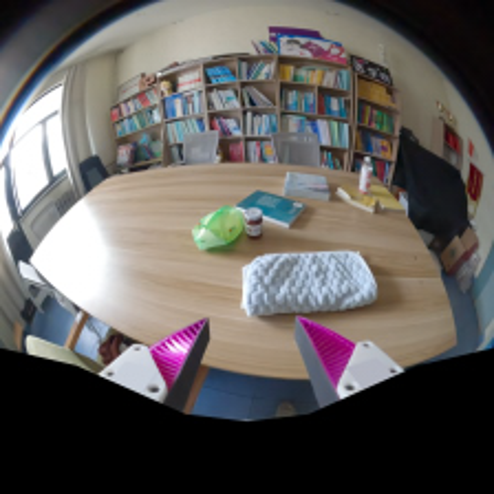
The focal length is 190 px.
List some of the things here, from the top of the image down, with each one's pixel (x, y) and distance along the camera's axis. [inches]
1. wooden bookshelf: [155, 131]; 82.1 in
2. gray chair: [197, 146]; 79.1 in
3. gray chair: [294, 148]; 58.7 in
4. white plastic bottle: [367, 168]; 29.5 in
5. gray book: [307, 186]; 33.0 in
6. teal book: [278, 210]; 28.8 in
7. small brown bottle: [252, 217]; 23.2 in
8. green plastic bag: [223, 226]; 24.5 in

